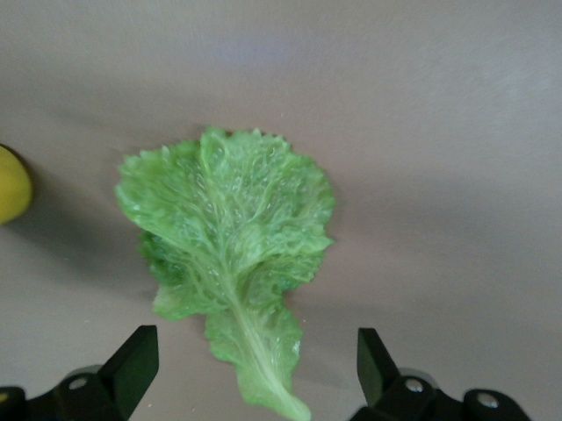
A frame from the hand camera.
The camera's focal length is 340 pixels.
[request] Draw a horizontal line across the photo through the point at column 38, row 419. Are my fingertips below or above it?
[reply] In the photo, the fingertips are above the point at column 38, row 419.
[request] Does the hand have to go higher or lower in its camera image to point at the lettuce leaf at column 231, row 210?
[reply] To point straight at the lettuce leaf at column 231, row 210, the robot's hand shifts in its camera picture up.
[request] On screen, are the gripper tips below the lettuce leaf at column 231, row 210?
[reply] Yes.
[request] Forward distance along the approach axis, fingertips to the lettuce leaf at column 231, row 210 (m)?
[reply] Counting only the direction the gripper points, the lettuce leaf at column 231, row 210 is ahead of the jaw tips by 0.019 metres.
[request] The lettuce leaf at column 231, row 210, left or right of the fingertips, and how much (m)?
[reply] The side offset from the fingertips to the lettuce leaf at column 231, row 210 works out to 0.016 metres to the left.
